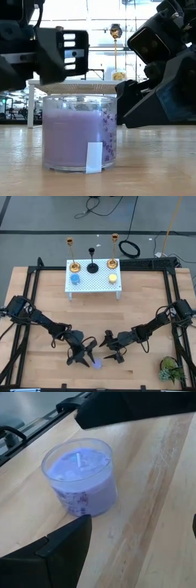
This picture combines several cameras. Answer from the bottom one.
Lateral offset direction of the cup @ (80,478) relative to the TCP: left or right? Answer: The cup @ (80,478)? left.
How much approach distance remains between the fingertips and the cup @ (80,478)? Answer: 0.8 in along the approach axis.
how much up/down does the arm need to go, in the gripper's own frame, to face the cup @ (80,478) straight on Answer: Moving 0.8 in up aligns it.
